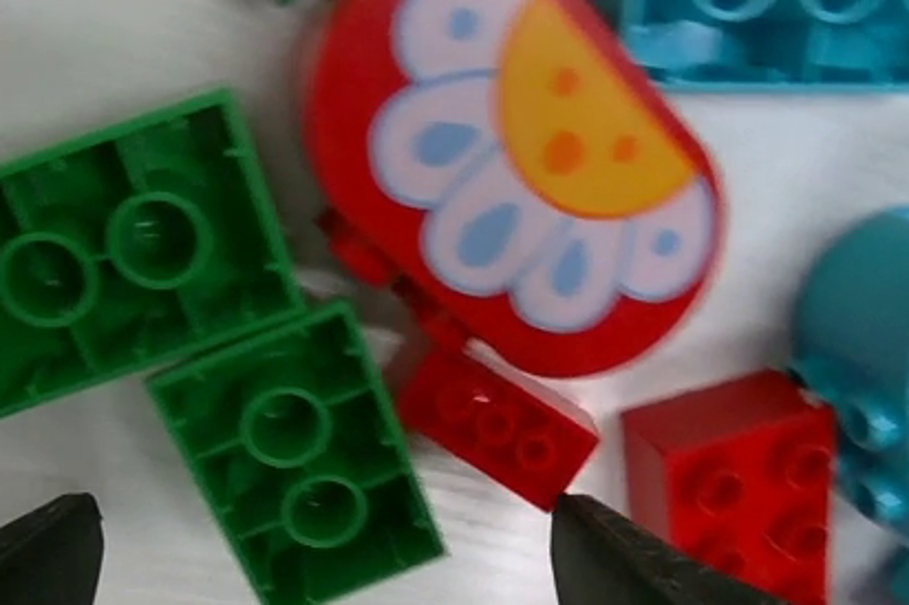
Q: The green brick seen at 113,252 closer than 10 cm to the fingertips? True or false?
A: True.
